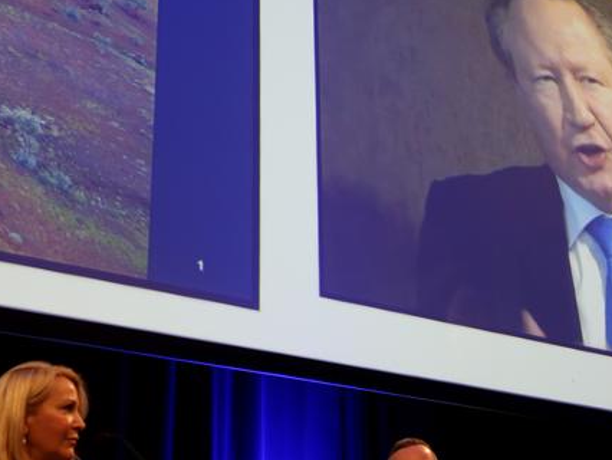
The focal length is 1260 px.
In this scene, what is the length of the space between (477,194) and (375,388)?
2.01 ft

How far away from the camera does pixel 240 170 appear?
2694 mm

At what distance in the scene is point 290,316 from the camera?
103 inches

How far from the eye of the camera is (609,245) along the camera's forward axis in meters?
3.24

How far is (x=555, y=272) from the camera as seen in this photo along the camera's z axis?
3.11 metres

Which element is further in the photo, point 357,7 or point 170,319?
point 357,7

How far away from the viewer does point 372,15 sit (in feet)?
10.2

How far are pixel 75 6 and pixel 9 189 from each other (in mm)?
473

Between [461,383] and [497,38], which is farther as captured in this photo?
[497,38]

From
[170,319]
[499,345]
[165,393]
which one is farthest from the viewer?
[165,393]

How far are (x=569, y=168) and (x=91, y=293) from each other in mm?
1454

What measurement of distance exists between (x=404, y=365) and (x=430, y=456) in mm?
457

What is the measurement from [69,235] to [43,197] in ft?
0.28

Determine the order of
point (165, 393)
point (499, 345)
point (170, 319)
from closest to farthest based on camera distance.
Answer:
point (170, 319) < point (499, 345) < point (165, 393)

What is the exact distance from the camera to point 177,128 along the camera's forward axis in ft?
8.67

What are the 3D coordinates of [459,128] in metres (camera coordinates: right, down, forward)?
(0.38, -0.25, 3.13)

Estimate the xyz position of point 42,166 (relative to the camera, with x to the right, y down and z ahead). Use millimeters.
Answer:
(-498, -121, 2400)

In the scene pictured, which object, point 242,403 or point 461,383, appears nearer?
point 461,383

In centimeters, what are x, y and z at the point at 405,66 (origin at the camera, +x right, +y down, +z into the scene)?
(25, -40, 311)

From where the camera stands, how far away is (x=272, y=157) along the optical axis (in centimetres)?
276

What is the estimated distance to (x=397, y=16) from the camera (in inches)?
125

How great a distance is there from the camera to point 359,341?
2685 mm

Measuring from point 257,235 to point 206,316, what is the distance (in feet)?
0.81
